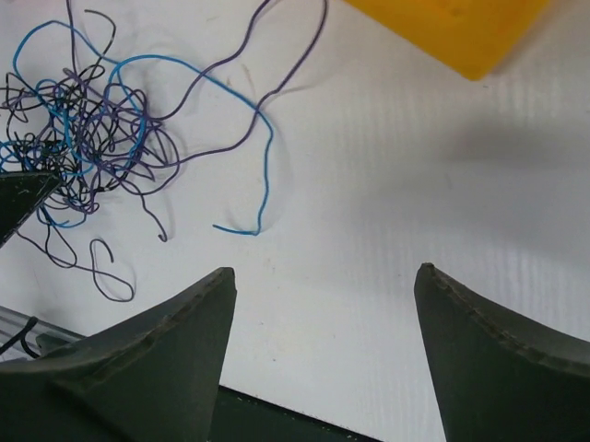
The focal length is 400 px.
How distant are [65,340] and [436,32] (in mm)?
549

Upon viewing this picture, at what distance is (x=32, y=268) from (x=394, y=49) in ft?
1.69

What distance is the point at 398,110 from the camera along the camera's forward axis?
18.4cm

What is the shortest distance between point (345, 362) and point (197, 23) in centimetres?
22.7

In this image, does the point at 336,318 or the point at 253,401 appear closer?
the point at 336,318

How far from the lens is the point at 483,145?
167 mm

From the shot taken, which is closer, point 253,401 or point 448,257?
point 448,257

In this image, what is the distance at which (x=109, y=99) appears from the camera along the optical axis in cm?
31.3

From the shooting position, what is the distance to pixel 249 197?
10.16 inches

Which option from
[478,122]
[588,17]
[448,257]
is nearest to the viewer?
[588,17]

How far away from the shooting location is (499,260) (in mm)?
176

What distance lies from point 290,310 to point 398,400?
88mm

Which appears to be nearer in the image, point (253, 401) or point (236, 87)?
point (236, 87)

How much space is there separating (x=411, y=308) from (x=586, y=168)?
107 millimetres

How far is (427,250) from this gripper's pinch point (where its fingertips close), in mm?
74

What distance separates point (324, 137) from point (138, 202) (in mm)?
188

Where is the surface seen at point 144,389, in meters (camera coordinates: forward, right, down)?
(0.077, -0.029, 0.032)

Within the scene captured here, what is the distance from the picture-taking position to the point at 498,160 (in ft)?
0.54

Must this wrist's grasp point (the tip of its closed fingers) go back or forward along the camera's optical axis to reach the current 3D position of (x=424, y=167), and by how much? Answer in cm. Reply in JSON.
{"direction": "forward", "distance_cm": 3.5}

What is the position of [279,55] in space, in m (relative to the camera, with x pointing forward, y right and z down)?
(0.215, -0.008, -0.089)

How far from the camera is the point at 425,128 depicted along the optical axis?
17.9 centimetres

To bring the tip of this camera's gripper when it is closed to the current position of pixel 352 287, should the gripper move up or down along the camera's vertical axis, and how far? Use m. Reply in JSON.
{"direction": "down", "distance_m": 0.021}

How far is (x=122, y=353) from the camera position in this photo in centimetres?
7.3

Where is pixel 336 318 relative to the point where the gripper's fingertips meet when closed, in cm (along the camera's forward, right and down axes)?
(9.5, 1.6, 4.2)

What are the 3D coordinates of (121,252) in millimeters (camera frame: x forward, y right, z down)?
(372, -158, 29)

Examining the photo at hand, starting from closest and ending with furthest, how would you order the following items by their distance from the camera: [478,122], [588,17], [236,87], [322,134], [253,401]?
1. [588,17]
2. [478,122]
3. [322,134]
4. [236,87]
5. [253,401]

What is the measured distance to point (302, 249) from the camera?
0.24 meters
